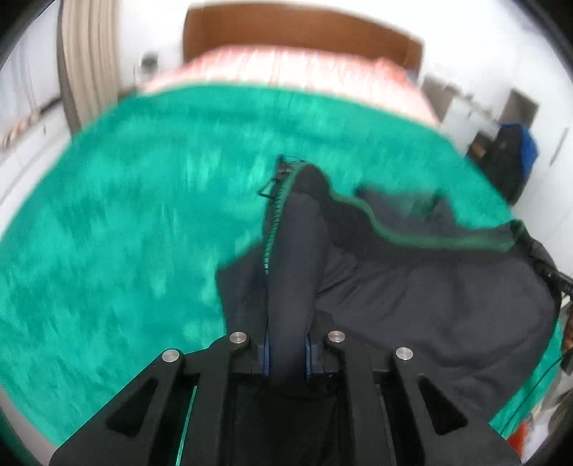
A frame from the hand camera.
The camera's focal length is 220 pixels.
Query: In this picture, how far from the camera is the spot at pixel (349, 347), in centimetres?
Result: 7.3 centimetres.
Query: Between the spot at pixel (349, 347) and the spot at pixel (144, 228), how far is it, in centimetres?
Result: 31.3 centimetres.
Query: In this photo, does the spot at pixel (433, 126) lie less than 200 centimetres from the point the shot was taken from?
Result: Yes.
